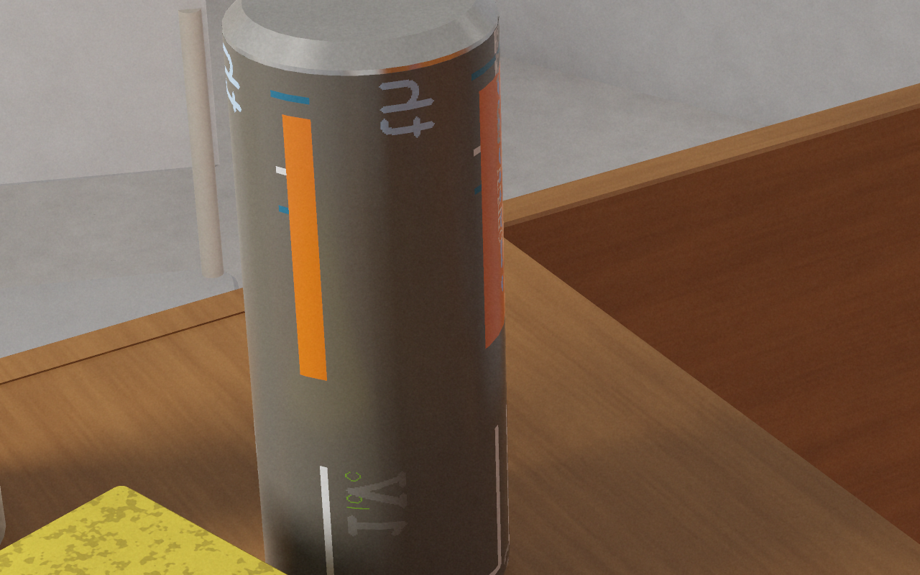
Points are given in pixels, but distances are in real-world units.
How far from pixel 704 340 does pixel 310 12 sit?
0.300 meters

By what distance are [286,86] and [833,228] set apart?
32.8 cm

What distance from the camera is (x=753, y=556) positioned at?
506 mm

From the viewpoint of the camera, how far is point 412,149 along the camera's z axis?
429mm

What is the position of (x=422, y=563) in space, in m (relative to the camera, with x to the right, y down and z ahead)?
(-0.008, 0.056, 0.473)

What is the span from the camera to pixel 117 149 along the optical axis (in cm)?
284.4

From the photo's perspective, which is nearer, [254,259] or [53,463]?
[254,259]

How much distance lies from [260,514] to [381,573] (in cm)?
6.1

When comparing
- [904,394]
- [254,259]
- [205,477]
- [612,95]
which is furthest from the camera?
[612,95]

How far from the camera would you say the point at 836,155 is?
0.704 metres

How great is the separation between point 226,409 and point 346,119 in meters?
0.159

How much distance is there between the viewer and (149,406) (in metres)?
0.569

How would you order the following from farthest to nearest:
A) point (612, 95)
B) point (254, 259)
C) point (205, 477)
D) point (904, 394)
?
1. point (612, 95)
2. point (904, 394)
3. point (205, 477)
4. point (254, 259)

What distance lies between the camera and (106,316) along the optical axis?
285.2cm

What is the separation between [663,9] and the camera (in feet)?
14.514

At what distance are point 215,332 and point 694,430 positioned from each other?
0.131 m

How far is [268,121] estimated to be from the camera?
431mm

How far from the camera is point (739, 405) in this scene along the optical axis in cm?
72.8

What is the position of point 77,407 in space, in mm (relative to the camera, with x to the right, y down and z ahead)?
(-94, 29, 569)

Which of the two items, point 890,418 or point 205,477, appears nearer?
point 205,477

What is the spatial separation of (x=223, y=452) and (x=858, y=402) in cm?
27.8

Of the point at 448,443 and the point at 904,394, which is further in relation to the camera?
the point at 904,394

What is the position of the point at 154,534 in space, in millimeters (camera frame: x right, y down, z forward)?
(-60, 49, 455)
